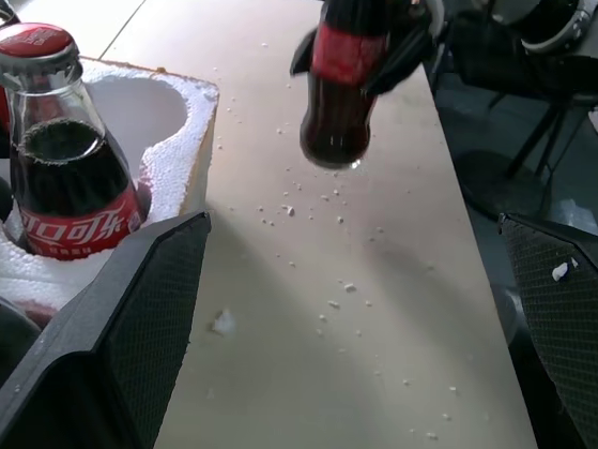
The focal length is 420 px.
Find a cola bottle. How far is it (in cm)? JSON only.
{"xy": [73, 186], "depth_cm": 17.6}
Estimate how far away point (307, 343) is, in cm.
27.9
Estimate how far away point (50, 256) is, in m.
0.191
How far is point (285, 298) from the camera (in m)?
0.299
